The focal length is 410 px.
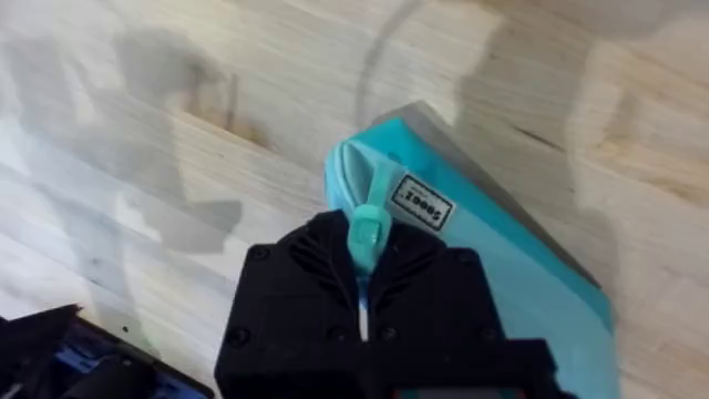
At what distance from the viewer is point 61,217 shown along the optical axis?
0.413 meters

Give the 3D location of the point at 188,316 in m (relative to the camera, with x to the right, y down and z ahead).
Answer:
(-0.173, 0.125, 0.411)

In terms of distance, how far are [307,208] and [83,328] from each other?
324 mm

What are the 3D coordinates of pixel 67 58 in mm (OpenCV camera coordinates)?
(-247, -114, 342)

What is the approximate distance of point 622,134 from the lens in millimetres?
250

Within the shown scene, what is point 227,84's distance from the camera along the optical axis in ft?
1.017

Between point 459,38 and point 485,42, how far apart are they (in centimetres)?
1.7

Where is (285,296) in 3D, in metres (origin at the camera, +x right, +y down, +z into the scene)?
(-0.027, 0.038, 0.149)

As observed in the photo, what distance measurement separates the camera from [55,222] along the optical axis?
41.7 cm

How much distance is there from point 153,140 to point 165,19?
100mm

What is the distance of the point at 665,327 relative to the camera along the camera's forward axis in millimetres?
284

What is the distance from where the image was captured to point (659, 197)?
256 mm

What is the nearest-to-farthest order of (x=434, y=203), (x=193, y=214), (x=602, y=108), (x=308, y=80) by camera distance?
1. (x=434, y=203)
2. (x=602, y=108)
3. (x=308, y=80)
4. (x=193, y=214)

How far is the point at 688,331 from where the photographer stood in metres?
0.281

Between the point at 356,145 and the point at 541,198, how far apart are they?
0.476 feet

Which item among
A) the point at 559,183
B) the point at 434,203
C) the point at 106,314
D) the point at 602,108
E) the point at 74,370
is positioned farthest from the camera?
the point at 74,370

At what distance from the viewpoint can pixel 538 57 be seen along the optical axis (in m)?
0.247

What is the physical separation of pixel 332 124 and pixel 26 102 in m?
0.297

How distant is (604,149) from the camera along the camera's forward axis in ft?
0.837

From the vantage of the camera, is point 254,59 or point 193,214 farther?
point 193,214

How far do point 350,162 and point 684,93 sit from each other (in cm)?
19.8

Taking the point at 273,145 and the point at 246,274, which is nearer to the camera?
the point at 246,274
